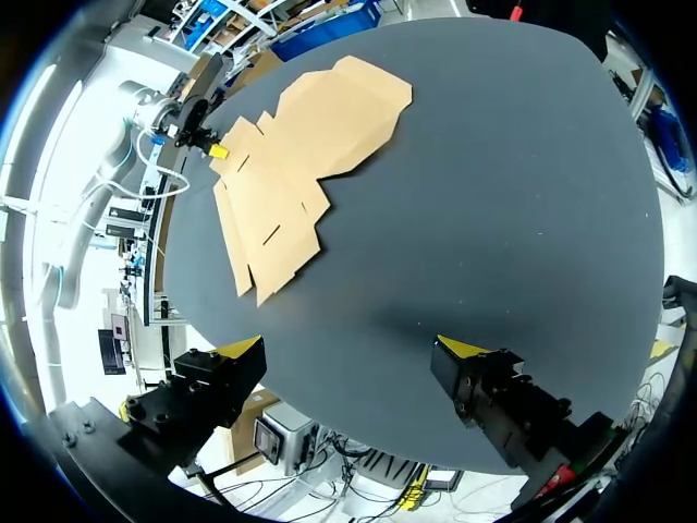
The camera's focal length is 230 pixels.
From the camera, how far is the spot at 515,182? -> Depth: 6.8 inches.
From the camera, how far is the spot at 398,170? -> Depth: 9.3 inches.
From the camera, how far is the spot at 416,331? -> Depth: 8.3 inches.
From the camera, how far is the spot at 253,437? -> Depth: 39.6 inches.
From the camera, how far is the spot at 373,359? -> Depth: 9.0 inches.
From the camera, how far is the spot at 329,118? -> Depth: 11.5 inches.
